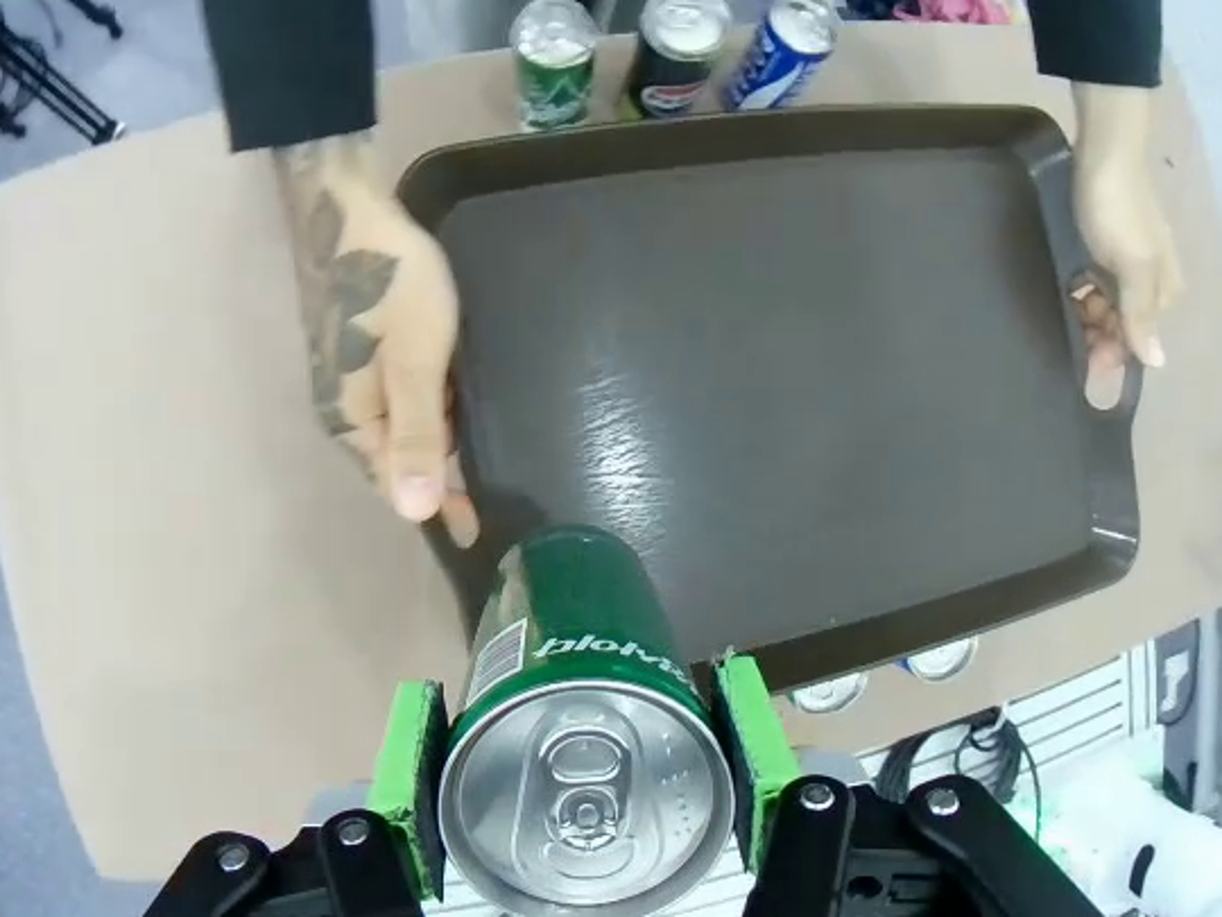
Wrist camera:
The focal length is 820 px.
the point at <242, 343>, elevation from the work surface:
0.0 centimetres
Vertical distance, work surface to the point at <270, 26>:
29.0 centimetres
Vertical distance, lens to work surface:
58.5 centimetres
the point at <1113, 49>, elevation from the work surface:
28.6 centimetres
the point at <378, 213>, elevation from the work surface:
25.9 centimetres
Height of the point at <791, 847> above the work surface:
49.5 centimetres
